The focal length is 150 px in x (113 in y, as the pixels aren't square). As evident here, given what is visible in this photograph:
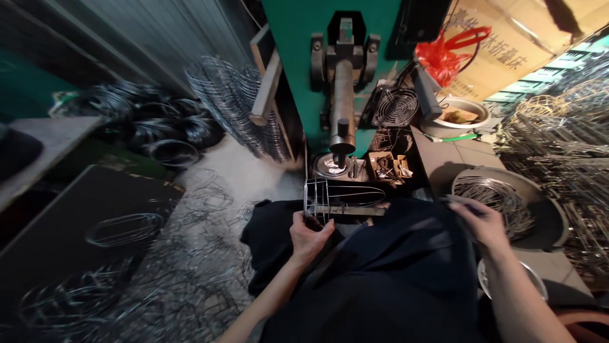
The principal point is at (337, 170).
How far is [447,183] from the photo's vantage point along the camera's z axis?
27.33 inches

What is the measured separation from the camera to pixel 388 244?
1.327 feet

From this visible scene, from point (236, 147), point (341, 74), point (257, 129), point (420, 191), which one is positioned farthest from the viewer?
point (236, 147)

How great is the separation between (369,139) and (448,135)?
0.42m

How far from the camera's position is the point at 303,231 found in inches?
12.24

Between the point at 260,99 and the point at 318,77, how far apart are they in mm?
173

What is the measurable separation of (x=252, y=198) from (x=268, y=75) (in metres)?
0.94

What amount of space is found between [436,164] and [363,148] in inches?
15.19

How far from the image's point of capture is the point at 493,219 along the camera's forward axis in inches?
11.46

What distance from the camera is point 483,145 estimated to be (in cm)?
81.6

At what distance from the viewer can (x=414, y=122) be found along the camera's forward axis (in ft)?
2.78

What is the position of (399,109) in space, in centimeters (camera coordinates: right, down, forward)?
(20.4, -26.7, 49.1)

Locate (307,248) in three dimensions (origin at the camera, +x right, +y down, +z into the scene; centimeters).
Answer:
(-6.0, 20.5, 30.1)

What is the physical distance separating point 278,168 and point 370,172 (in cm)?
68.2

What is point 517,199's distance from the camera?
0.64m

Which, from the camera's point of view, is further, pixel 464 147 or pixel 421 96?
pixel 464 147

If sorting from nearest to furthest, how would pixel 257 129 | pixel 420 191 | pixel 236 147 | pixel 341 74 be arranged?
pixel 341 74, pixel 420 191, pixel 257 129, pixel 236 147

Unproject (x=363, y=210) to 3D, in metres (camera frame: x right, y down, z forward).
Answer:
(0.145, 0.299, 0.850)

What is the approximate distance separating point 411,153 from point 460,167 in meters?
0.25

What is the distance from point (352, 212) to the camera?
0.84 meters

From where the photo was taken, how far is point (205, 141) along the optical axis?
1107 millimetres

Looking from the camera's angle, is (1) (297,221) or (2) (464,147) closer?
(1) (297,221)
